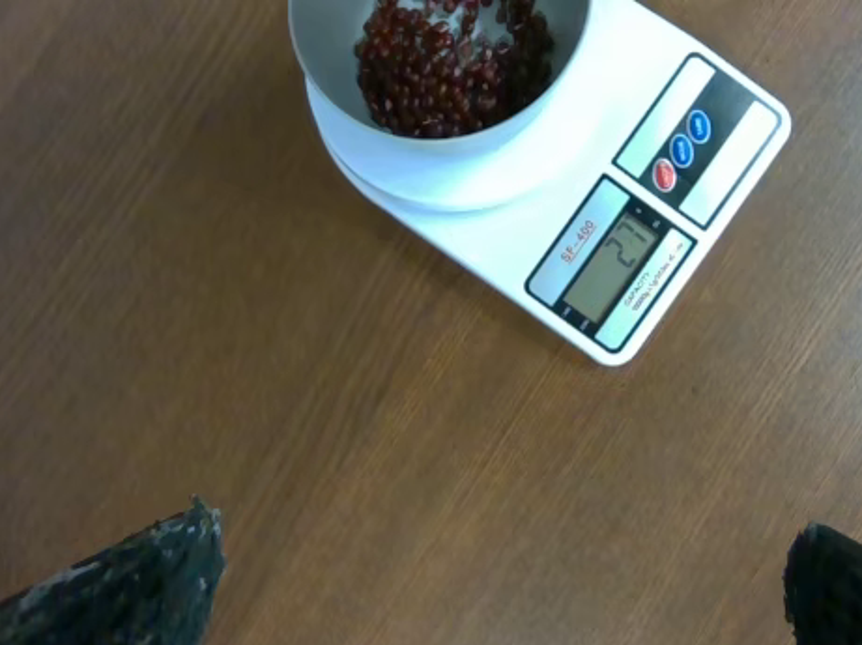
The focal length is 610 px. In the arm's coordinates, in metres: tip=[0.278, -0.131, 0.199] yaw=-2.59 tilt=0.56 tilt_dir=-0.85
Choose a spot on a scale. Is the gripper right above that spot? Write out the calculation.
Scale: pixel (580, 214)
Where the gripper would land: (555, 446)
Gap right in the image ≈ 0.013 m
Gap up in the image ≈ 0.112 m
Image right, in the arm's axes = (cos(yaw), sin(yaw)) = (cos(-2.59), sin(-2.59)) = (-0.852, -0.524)
Image up, in the arm's axes = (-sin(yaw), cos(yaw)) = (0.524, -0.852)
Move = gap right × image right + gap up × image up = 0.013 × (-0.852, -0.524) + 0.112 × (0.524, -0.852) = (0.048, -0.102) m
New position = tip + move = (0.278, -0.131) + (0.048, -0.102) = (0.326, -0.233) m
Length of the move = √(0.048² + (-0.102)²) = 0.113 m
Lined up (within 0.02 m)? 0.113 ≥ 0.02, so no
